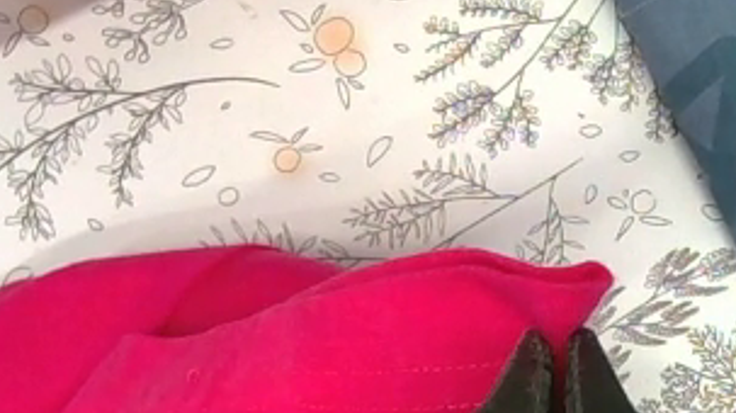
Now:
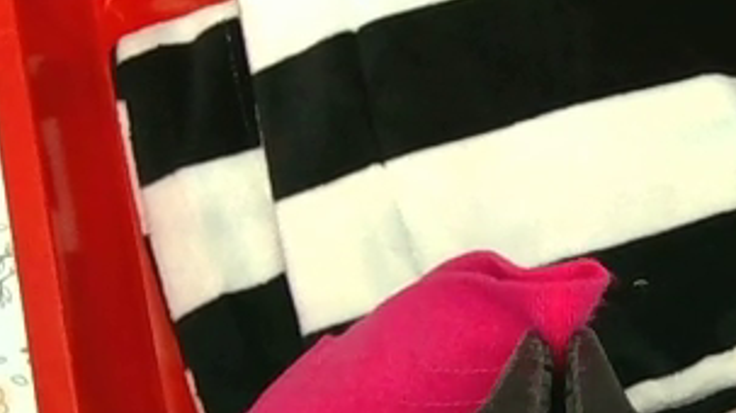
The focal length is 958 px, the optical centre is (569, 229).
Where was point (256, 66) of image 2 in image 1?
out of view
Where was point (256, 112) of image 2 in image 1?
out of view
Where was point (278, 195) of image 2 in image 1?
out of view
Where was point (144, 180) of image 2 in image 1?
out of view
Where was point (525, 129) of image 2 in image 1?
out of view
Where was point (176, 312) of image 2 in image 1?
out of view
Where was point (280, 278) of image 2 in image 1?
out of view
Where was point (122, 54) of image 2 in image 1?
out of view
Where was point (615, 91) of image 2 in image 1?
out of view
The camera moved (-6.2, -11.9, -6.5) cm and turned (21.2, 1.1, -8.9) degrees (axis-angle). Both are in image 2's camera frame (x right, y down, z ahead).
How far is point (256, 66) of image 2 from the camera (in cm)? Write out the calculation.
Same point in image 1: out of view, so can't triangulate
Estimated depth ≈ 37.7 cm
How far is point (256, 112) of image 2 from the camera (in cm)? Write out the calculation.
Same point in image 1: out of view, so can't triangulate
Estimated depth ≈ 37.9 cm
